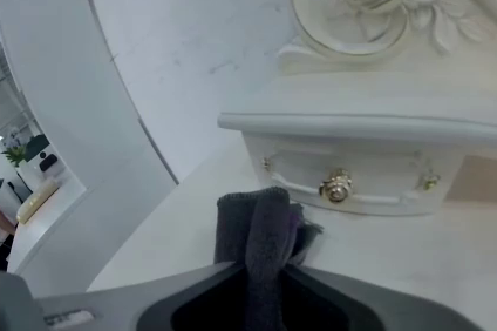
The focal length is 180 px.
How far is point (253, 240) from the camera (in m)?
0.10
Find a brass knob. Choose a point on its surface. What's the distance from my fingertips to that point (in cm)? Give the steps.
Where the fingertips would meet: pixel (254, 259), depth: about 10.7 cm
Brass knob: pixel (338, 188), depth: about 11.1 cm
Forward = object depth - fingertip depth = 11.1 - 10.7 = 0.4 cm
Right of the fingertips: about 5.5 cm
Down from the fingertips: about -4.5 cm
Total distance = sqrt(forward^2 + right^2 + down^2) = sqrt(0.4^2 + 5.5^2 + (-4.5)^2) = 7.1 cm
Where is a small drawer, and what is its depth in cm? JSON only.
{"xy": [366, 177], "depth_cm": 11.0}
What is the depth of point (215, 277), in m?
0.08
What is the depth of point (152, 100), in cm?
39.4
